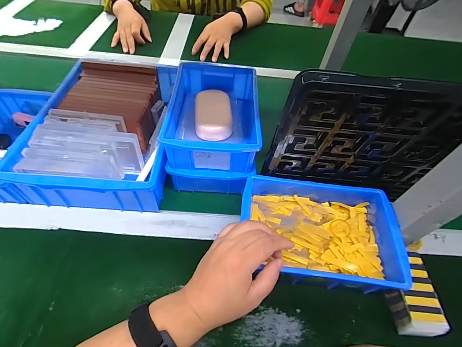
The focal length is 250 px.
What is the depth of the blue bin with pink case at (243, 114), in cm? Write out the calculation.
Opposite edges: (208, 63), (208, 170)
True size: about 16.7 cm
Size in pixels = 170 - 63 = 107 px
Distance from the camera = focal length * true size / size in pixels = 250 * 16.7 / 107 = 39.0 cm
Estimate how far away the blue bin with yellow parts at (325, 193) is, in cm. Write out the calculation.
Opposite edges: (240, 219), (403, 239)
True size: about 22.5 cm
Size in pixels = sqrt((403 - 240)^2 + (239 - 219)^2) = 164 px
Distance from the camera = focal length * true size / size in pixels = 250 * 22.5 / 164 = 34.3 cm
